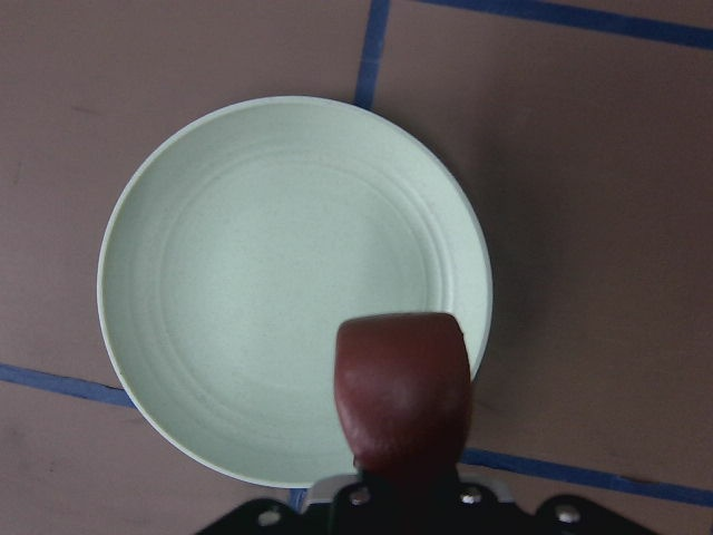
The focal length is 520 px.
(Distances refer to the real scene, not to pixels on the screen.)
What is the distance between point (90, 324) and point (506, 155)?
24.4 cm

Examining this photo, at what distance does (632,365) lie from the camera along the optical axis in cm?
27.7

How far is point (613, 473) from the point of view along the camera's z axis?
285 mm

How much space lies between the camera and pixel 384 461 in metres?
0.13

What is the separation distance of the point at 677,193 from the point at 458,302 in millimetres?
125

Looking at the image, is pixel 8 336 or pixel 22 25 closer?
pixel 22 25

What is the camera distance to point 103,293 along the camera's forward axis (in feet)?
0.84

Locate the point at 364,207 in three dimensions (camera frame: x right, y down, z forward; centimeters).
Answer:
(0.2, -3.1, 26.9)

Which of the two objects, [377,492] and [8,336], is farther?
[8,336]

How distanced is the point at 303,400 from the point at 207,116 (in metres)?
0.16

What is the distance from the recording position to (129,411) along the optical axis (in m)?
0.29

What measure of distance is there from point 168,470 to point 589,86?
31.0 centimetres

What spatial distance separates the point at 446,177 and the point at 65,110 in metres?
0.20

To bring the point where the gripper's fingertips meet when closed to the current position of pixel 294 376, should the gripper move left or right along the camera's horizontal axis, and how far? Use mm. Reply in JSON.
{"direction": "left", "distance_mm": 48}

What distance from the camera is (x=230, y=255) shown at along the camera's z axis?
275mm

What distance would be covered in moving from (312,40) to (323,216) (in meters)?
0.09

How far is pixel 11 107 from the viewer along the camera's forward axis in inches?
10.77

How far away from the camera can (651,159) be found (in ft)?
0.86

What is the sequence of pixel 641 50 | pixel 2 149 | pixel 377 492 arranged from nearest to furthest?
pixel 377 492, pixel 641 50, pixel 2 149

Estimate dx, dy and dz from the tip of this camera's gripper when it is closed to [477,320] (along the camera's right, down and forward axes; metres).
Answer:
(0.047, -0.031, 0.099)

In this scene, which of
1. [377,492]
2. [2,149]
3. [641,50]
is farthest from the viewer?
[2,149]

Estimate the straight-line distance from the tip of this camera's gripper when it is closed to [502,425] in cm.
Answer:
14.4

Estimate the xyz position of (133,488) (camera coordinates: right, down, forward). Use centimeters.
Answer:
(-13.3, 13.0, 30.0)

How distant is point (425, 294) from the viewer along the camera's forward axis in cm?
27.3

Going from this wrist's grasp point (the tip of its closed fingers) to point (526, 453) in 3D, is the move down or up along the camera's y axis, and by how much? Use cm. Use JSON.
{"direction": "down", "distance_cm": 4.5}

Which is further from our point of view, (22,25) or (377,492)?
(22,25)

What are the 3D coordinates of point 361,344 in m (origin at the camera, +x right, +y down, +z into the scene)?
(0.000, 0.021, 0.137)
